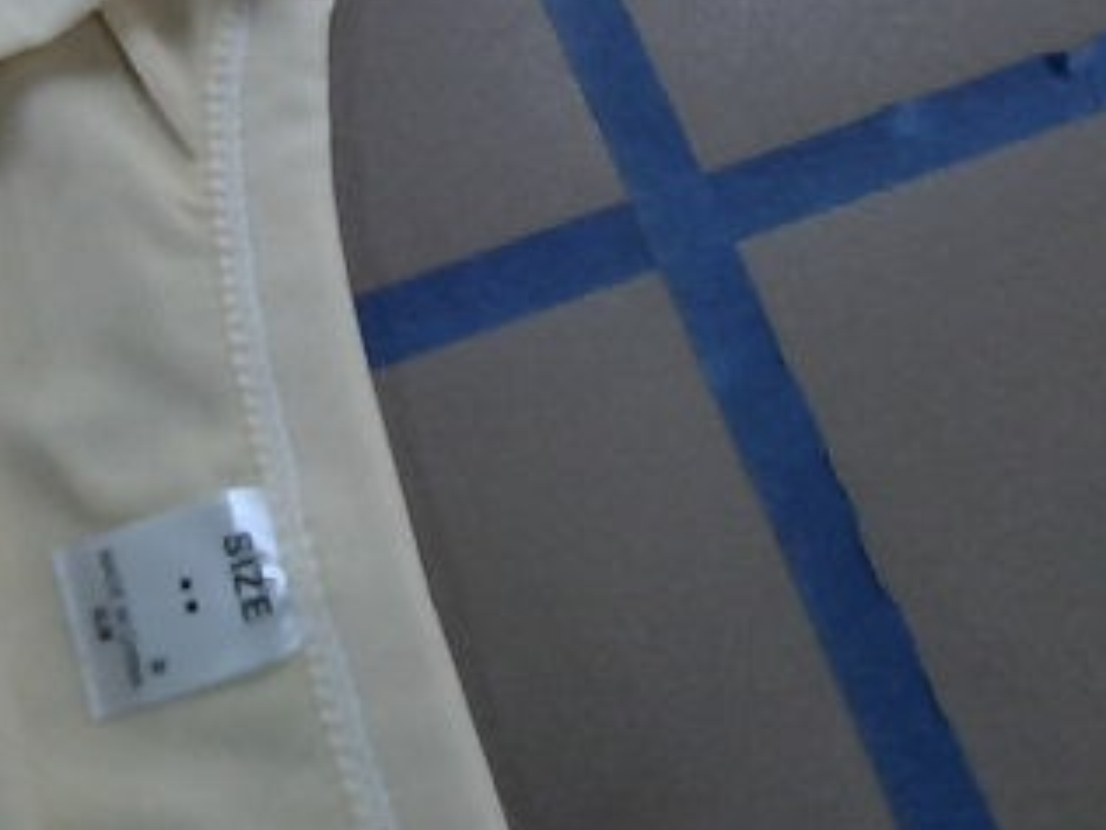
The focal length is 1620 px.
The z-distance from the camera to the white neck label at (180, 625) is 182 mm.
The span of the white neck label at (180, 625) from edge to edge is 26 mm.
